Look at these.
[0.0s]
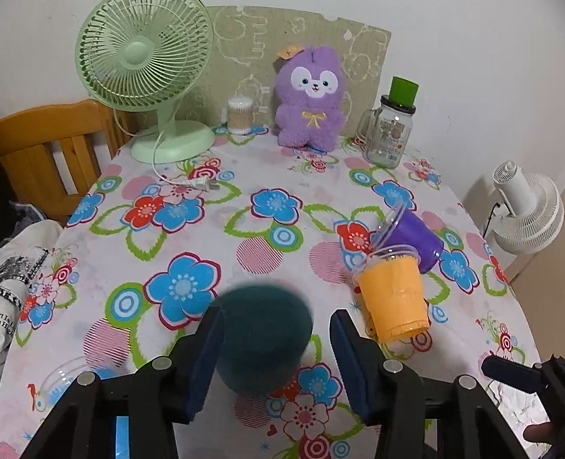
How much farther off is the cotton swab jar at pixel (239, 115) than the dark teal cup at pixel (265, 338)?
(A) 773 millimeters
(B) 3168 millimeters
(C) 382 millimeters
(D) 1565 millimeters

C

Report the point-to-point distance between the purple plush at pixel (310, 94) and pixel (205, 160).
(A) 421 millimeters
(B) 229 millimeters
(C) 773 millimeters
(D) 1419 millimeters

B

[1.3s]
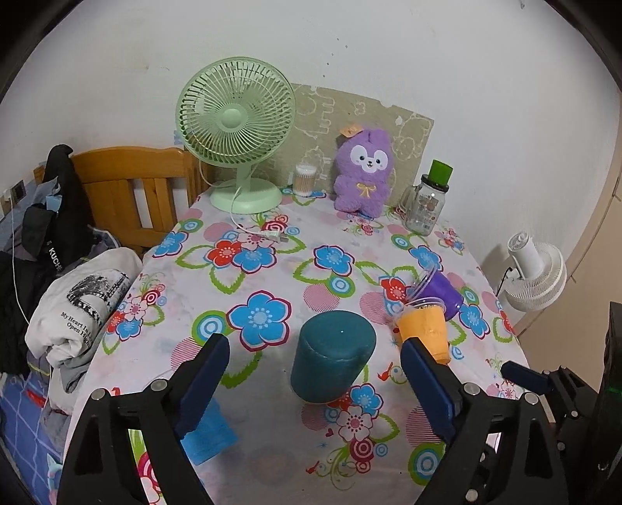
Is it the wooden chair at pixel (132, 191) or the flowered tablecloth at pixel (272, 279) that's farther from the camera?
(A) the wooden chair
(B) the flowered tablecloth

A

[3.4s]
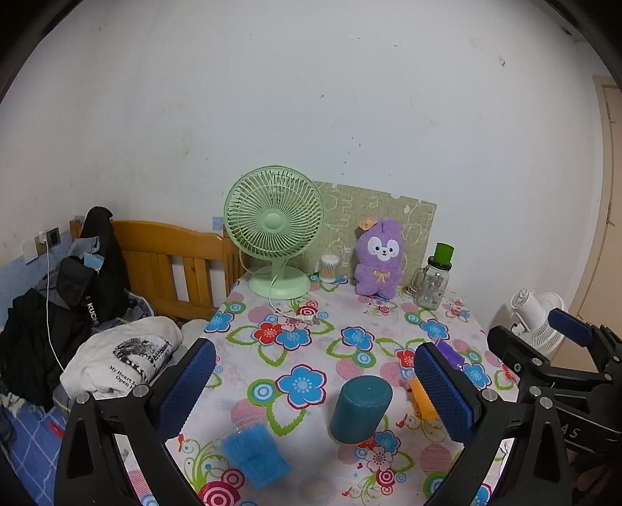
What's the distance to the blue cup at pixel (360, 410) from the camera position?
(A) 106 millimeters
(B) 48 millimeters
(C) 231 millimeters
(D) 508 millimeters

C

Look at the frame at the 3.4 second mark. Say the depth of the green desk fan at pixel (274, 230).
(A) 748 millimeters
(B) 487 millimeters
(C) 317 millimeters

B

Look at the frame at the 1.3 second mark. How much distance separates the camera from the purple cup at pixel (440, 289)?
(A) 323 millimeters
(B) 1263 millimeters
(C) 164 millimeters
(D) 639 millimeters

A

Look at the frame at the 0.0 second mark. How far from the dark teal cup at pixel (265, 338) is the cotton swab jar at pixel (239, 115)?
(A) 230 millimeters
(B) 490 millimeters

B

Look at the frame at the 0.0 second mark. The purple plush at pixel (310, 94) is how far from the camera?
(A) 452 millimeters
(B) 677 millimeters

A

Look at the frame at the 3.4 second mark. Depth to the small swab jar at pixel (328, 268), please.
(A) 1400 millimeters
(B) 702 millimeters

B

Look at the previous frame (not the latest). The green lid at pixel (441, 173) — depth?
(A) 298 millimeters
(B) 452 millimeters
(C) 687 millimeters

B

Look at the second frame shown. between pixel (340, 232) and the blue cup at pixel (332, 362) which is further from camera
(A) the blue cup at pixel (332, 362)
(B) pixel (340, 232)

B

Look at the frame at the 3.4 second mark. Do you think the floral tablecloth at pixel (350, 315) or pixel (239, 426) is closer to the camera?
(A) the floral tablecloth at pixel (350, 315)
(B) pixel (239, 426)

B

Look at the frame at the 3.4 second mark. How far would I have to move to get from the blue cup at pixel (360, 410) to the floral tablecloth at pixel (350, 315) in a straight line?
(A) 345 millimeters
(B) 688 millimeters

A

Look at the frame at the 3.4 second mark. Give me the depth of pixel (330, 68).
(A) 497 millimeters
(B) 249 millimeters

A

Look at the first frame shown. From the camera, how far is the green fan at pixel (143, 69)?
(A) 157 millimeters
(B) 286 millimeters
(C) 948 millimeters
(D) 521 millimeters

B

